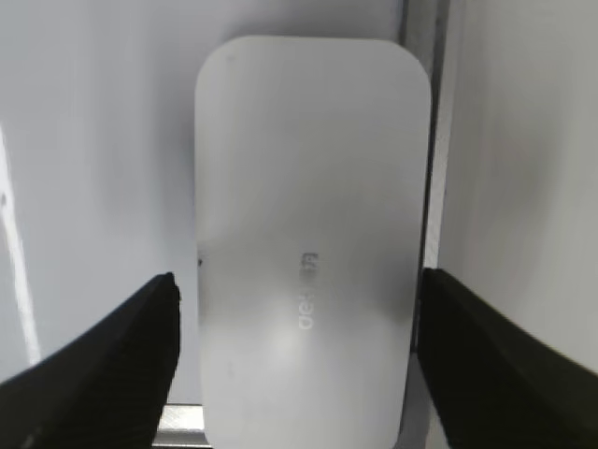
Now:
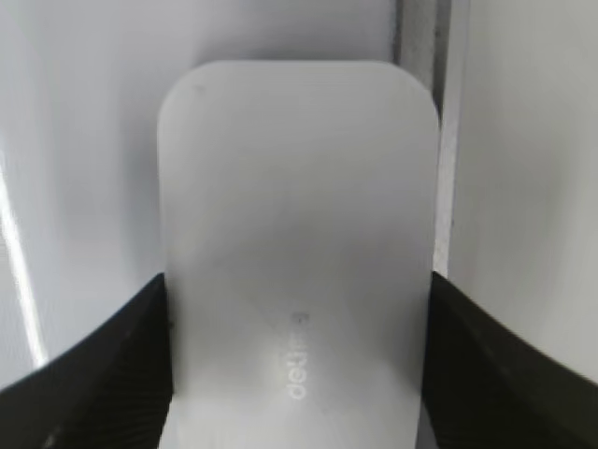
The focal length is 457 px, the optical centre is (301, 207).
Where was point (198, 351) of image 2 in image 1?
[220, 285]
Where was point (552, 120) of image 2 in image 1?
[539, 106]
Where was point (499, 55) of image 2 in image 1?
[494, 46]
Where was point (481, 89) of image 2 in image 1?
[477, 75]
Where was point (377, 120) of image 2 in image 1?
[384, 90]
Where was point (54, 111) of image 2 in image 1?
[102, 77]
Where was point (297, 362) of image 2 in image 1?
[306, 296]
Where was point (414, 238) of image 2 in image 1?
[411, 195]
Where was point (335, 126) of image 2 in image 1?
[348, 94]
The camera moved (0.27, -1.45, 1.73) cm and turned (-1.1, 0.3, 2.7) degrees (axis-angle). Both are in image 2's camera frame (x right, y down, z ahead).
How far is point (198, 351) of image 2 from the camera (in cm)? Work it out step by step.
Same point in image 1: (220, 285)
Lens distortion: small
Without the rotation = (220, 285) rotated by (1.1, -0.3, -2.7) degrees = (221, 280)
Disparity in y = 280 - 351 = -71 px
Pixels from centre = 280 - 207 = 73 px
Depth = (focal length * move down - pixels from centre * move ahead) / disparity = (457 * (-1.45) - 73 * 1.73) / (-71) = (-662.65 - 126.29) / (-71) = -788.94 / (-71) = 11.1 cm
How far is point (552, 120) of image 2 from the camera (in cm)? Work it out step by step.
Same point in image 1: (539, 106)
Lens distortion: small
Without the rotation = (539, 106) rotated by (1.1, -0.3, -2.7) degrees = (532, 86)
Disparity in y = 86 - 120 = -34 px
Pixels from centre = 86 - 207 = -121 px
Depth = (focal length * move down - pixels from centre * move ahead) / disparity = (457 * (-1.45) - (-121) * 1.73) / (-34) = (-662.65 - (-209.33)) / (-34) = -453.32 / (-34) = 13.3 cm
